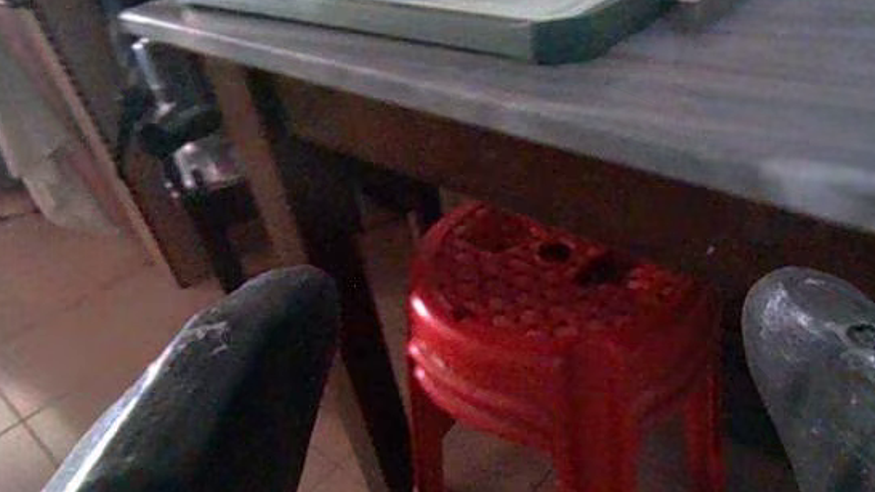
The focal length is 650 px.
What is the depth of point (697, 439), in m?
0.79
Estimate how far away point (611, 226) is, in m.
0.35
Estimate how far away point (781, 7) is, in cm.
37.2
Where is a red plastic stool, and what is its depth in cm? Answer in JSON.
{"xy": [553, 343], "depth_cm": 51.7}
